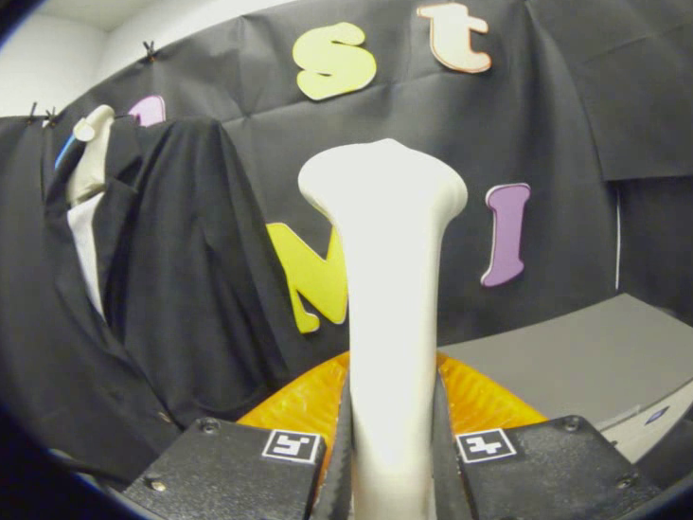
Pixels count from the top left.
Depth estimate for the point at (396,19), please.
The camera is 51.1 cm from the point at (396,19).
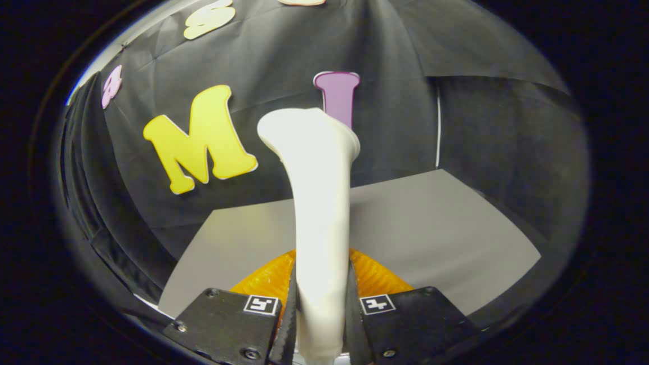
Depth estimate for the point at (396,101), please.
The camera is 45.6 cm from the point at (396,101).
